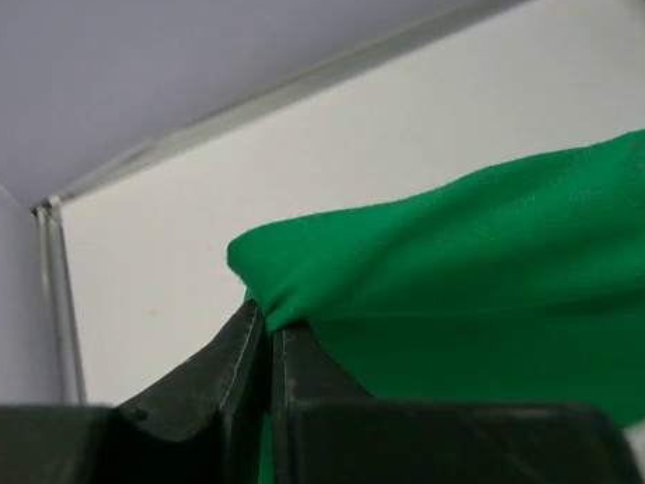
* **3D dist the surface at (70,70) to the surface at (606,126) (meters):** 0.68
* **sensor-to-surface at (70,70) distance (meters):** 0.70
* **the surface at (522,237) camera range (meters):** 0.13
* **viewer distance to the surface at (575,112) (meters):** 0.71
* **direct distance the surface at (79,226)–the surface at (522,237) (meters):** 0.75
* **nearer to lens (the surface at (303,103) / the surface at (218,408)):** surface at (218,408)
